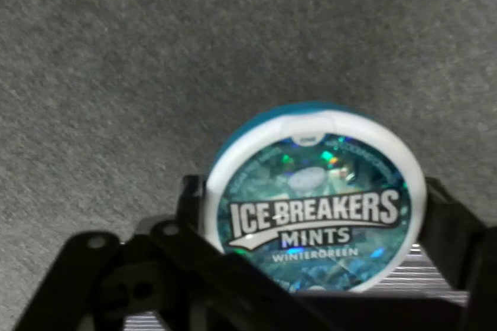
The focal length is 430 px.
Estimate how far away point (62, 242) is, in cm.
22.8
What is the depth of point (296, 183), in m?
0.147
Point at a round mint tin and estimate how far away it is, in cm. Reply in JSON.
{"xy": [315, 207], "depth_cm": 15.1}
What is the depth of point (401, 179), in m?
0.145
